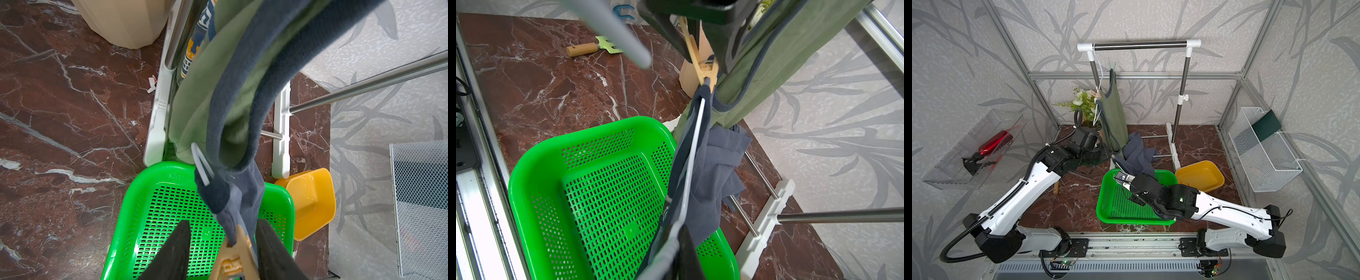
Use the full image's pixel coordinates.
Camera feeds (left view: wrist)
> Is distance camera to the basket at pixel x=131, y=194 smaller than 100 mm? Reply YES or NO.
NO
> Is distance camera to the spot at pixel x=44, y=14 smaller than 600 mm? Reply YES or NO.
YES
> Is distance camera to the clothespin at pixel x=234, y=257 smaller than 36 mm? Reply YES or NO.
NO
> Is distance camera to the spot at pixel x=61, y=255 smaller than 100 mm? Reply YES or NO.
NO
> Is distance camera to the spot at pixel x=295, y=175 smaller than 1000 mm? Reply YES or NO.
YES
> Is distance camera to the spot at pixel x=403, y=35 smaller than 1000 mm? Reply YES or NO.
YES
